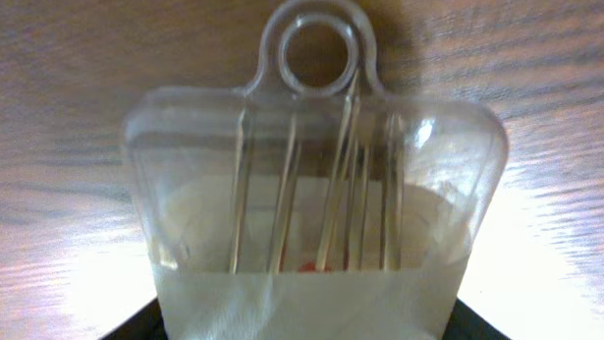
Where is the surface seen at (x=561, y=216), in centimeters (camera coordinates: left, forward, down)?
(-7.6, 9.2, 1.4)

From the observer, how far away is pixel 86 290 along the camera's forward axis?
128mm

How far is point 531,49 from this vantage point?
0.253ft

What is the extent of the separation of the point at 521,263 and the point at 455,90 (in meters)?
0.060

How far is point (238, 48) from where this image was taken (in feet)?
0.283

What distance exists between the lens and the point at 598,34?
0.074m

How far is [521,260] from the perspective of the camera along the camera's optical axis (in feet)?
0.323

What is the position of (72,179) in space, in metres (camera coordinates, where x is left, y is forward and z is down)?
(0.079, 0.110, 0.003)

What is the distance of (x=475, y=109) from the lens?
0.083 metres

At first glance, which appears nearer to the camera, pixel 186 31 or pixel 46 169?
pixel 186 31

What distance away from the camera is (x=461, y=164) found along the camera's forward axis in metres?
0.085

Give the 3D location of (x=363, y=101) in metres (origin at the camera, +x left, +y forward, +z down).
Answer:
(-0.016, 0.080, -0.017)

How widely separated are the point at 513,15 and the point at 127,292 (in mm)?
155

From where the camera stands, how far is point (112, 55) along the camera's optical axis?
0.091 metres

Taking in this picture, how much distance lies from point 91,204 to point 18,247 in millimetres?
43

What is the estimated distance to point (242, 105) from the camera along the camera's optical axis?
8.3 cm

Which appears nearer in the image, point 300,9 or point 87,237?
point 300,9

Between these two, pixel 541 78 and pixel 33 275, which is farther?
pixel 33 275

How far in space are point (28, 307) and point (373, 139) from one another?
0.529 feet

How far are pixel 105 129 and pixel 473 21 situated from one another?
10.9 centimetres

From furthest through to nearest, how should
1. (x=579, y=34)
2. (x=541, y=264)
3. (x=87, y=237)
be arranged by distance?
(x=87, y=237)
(x=541, y=264)
(x=579, y=34)

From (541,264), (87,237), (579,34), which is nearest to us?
(579,34)
